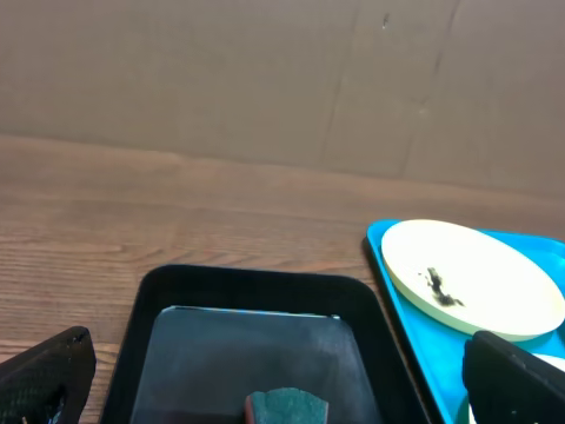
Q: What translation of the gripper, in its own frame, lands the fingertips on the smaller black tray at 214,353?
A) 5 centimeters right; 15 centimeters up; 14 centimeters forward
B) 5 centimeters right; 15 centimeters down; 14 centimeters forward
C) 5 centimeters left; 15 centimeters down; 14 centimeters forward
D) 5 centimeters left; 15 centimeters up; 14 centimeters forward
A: C) 5 centimeters left; 15 centimeters down; 14 centimeters forward
